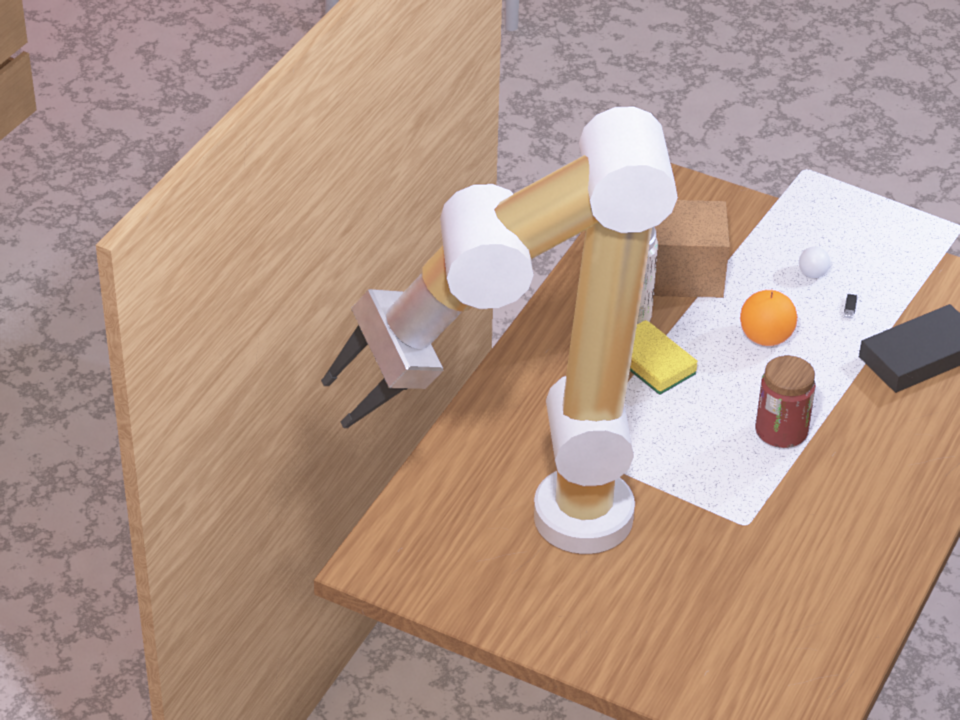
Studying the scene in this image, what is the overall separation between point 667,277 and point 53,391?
140.9 centimetres

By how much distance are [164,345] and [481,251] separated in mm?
479

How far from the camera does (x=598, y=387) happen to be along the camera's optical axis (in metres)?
2.706

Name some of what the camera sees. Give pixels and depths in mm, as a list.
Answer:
- plug [850, 305]: 3186 mm
- sponge [660, 359]: 3078 mm

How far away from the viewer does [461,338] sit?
3711 mm

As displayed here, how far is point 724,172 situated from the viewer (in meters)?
4.651

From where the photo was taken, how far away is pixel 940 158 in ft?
15.406

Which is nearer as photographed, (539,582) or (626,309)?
(626,309)

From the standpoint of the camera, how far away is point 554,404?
279.5 cm

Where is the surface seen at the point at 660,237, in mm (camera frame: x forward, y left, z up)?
(3154, -238, 162)

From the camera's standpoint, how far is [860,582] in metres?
2.837

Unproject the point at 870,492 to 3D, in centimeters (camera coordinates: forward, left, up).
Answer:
(294.6, -48.1, -16.3)

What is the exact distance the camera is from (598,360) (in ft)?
8.790

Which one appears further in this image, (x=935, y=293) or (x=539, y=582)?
(x=935, y=293)

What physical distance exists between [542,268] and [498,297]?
1.876m

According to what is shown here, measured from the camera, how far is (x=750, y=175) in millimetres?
4646

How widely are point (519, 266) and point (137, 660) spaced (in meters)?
1.443

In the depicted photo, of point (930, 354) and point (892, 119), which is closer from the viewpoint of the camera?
point (930, 354)
